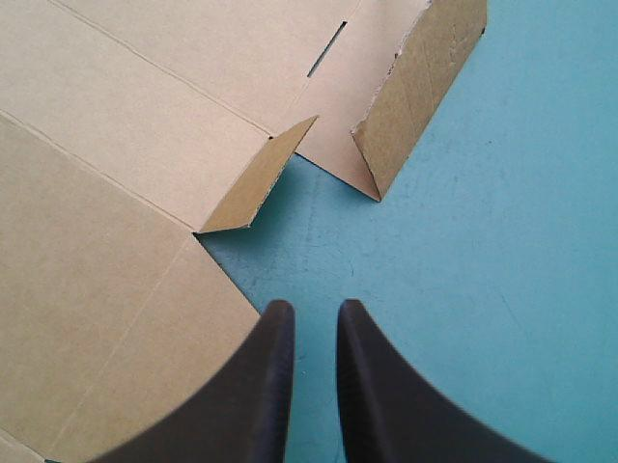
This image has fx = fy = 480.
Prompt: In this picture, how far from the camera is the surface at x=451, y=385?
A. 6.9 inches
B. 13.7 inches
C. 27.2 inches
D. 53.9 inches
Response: B. 13.7 inches

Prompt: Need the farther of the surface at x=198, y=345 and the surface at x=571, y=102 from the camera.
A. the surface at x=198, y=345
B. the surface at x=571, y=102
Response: B. the surface at x=571, y=102

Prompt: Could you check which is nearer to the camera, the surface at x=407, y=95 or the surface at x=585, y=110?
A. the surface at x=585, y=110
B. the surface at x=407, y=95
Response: B. the surface at x=407, y=95

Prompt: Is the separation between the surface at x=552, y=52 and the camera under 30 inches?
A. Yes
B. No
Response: A. Yes

